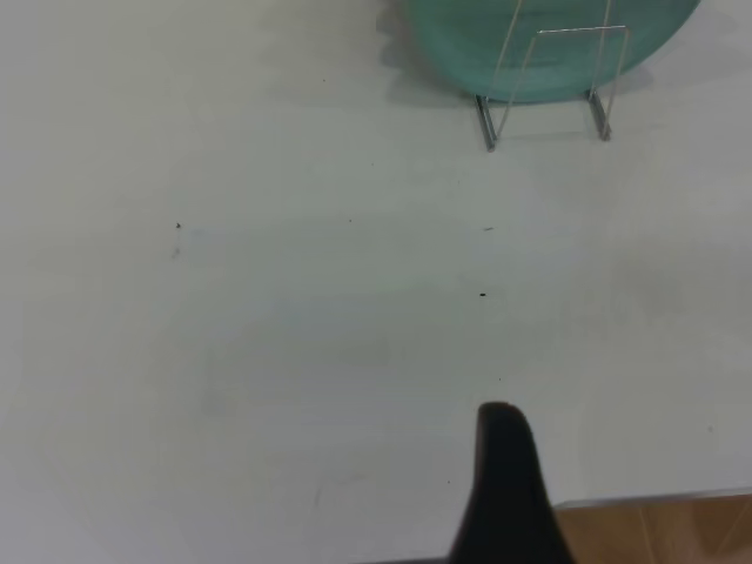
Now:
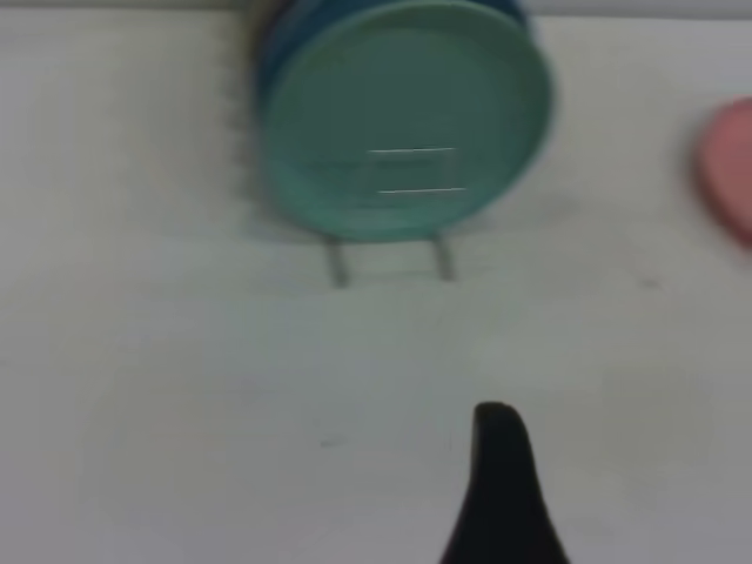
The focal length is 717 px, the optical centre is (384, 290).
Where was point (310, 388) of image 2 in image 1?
[462, 245]
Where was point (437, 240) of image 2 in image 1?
[592, 100]
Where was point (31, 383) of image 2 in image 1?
[205, 238]
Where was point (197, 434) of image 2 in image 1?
[356, 285]
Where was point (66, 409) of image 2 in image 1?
[237, 261]
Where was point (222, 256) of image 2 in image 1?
[372, 123]
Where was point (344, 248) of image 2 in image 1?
[493, 111]
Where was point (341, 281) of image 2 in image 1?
[491, 144]
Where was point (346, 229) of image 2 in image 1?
[496, 89]
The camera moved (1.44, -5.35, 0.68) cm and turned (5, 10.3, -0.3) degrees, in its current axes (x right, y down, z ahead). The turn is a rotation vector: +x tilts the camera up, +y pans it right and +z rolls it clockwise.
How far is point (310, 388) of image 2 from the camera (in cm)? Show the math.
In image 1: (462, 245)
Lens distortion: small
Without the rotation = (462, 245) rotated by (-5, -10.3, 0.3) degrees = (333, 308)
Parallax in y = 308 - 388 = -80 px
Pixels from centre = 308 - 290 = 18 px
Depth = (focal length × move down - pixels from centre × move ahead) / parallax = (717 × (-5.35) - 18 × 0.68) / (-80) = (-3835.95 - 12.24) / (-80) = -3848.19 / (-80) = 48.1 cm
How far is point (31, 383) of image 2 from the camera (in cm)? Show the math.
In image 1: (205, 238)
Lens distortion: small
Without the rotation = (205, 238) rotated by (-5, -10.3, 0.3) degrees = (61, 298)
Parallax in y = 298 - 383 = -85 px
Pixels from centre = 298 - 290 = 8 px
Depth = (focal length × move down - pixels from centre × move ahead) / parallax = (717 × (-5.35) - 8 × 0.68) / (-85) = (-3835.95 - 5.44) / (-85) = -3841.39 / (-85) = 45.2 cm
